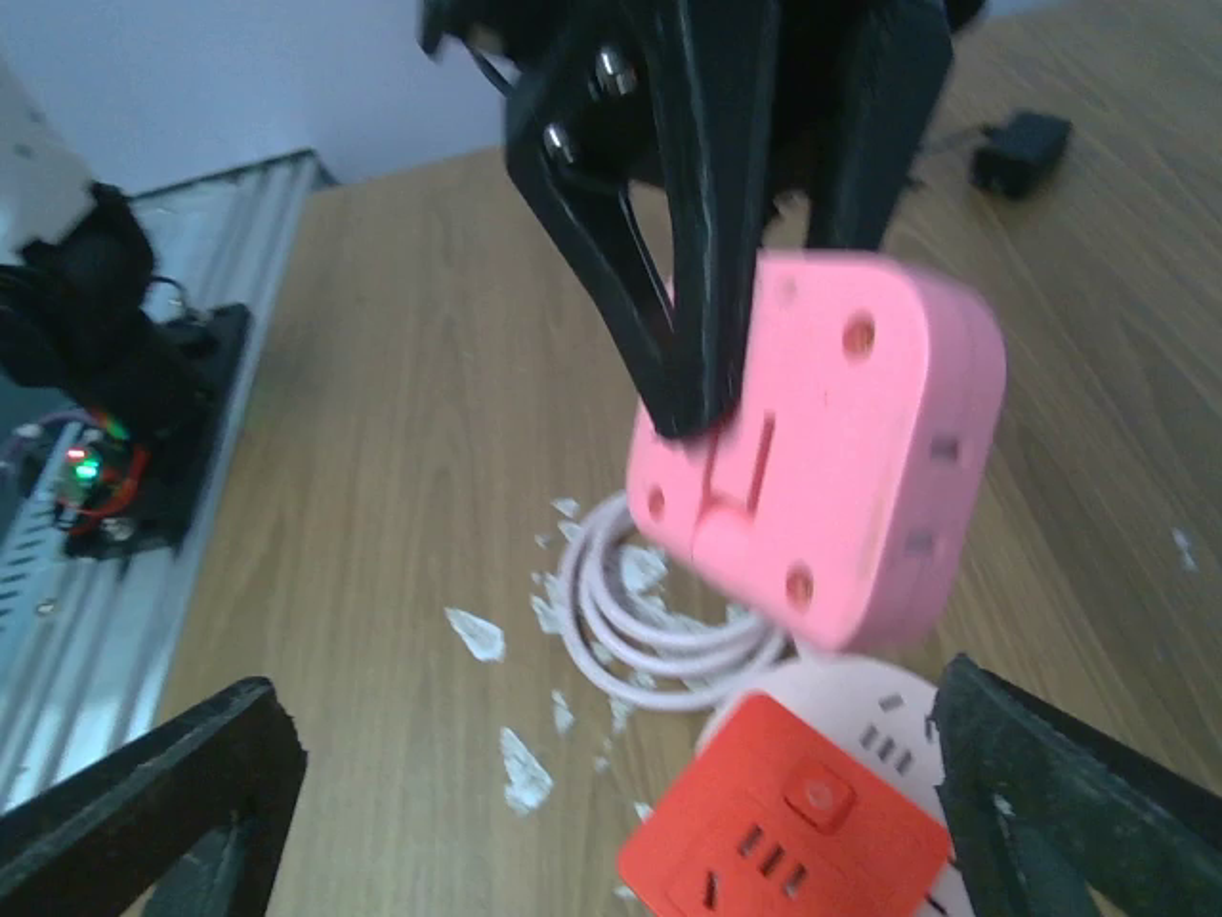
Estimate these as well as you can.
**Sorting items by how far they are from the camera, closest first, does the pink plug near (821, 507) come after the black adapter plug near (1020, 153)?**
No

**First claim: the black adapter plug near (1020, 153) is not nearer the camera than the pink plug near (821, 507). Second claim: the pink plug near (821, 507) is not nearer the camera than the black adapter plug near (1020, 153). Which is mistaken, the first claim or the second claim?**
The second claim

**Sweeping a sheet leftward across the whole view, which ends up covered first: the black adapter plug near (1020, 153) or the pink plug near (821, 507)?**
The black adapter plug

**If the gripper were directly over the black adapter plug near (1020, 153) but should be over the pink plug near (821, 507), which way should it shift to correct the error, right or left?**
Left

